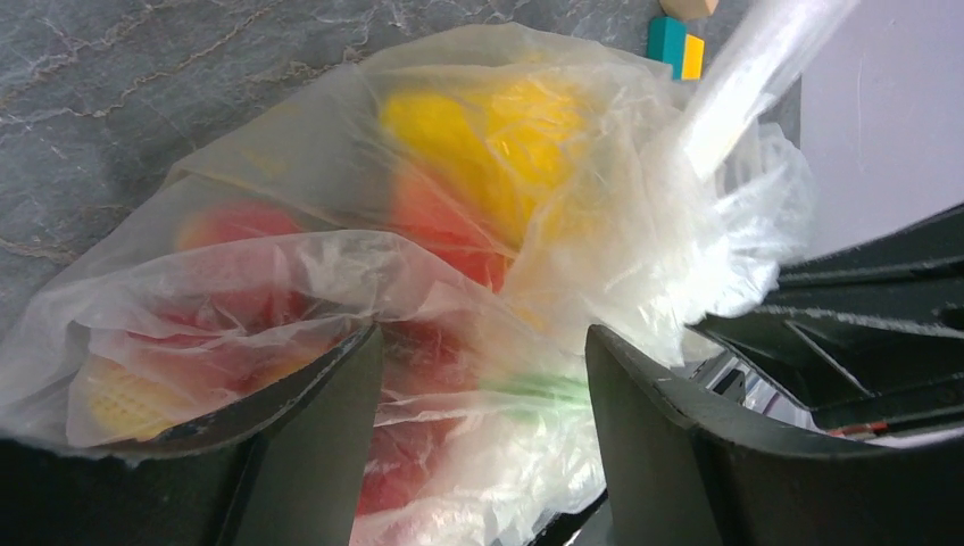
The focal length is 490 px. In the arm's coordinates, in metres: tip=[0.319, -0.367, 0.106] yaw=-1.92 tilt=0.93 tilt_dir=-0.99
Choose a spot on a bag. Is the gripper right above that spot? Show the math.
Bag: pixel (487, 196)
Where the gripper would land: (477, 333)
Error right in the picture: about 0.018 m
Error up in the picture: about 0.041 m
Picture right, in the arm's axes = (cos(yaw), sin(yaw)) = (cos(-1.92), sin(-1.92)) = (-0.342, -0.940)
Picture up, in the arm's axes = (-sin(yaw), cos(yaw)) = (0.940, -0.342)
Move = error right * picture right + error up * picture up = 0.018 * (-0.342, -0.940) + 0.041 * (0.940, -0.342) = (0.032, -0.031) m
Target = tip + move = (0.319, -0.367) + (0.032, -0.031) = (0.351, -0.398) m
Distance to move = sqrt(0.032^2 + (-0.031)^2) = 0.045 m
Lined up (within 0.02 m)? 0.045 >= 0.02, so no
